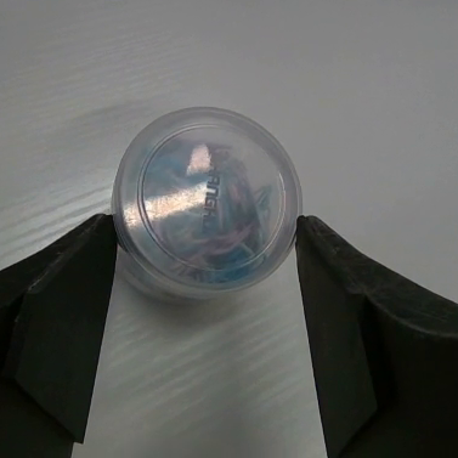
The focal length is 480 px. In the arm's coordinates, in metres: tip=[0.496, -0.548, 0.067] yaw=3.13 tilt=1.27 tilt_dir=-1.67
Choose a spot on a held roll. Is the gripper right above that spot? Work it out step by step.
Held roll: pixel (207, 201)
Spot straight below the gripper: (205, 225)
Error right in the image ~ -0.002 m
Error up in the image ~ 0.004 m
Image right, in the arm's axes = (cos(yaw), sin(yaw)) = (cos(3.13), sin(3.13)) = (-1.000, 0.012)
Image up, in the arm's axes = (-sin(yaw), cos(yaw)) = (-0.012, -1.000)
Move = error right * image right + error up * image up = -0.002 * (-1.000, 0.012) + 0.004 * (-0.012, -1.000) = (0.002, -0.004) m
Goal = tip + move = (0.496, -0.548) + (0.002, -0.004) = (0.498, -0.552) m
Length of the move = sqrt(0.002**2 + (-0.004)**2) = 0.004 m
Lined up (within 0.02 m)? 0.004 < 0.02, so yes
